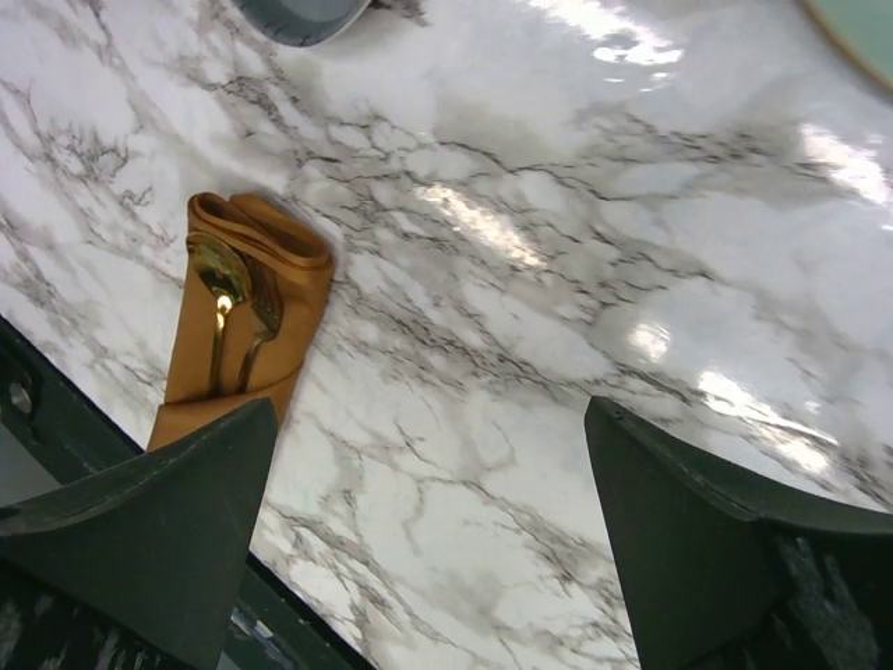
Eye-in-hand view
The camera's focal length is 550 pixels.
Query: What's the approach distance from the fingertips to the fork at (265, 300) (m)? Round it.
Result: 0.13 m.
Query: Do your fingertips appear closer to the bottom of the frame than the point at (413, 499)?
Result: No.
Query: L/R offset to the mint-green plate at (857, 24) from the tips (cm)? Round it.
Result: 12 cm to the right.
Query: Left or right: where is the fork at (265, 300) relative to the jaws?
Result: Left.
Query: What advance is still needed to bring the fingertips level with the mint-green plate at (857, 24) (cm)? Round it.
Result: 8 cm.
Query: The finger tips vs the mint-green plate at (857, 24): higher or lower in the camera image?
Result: Lower.
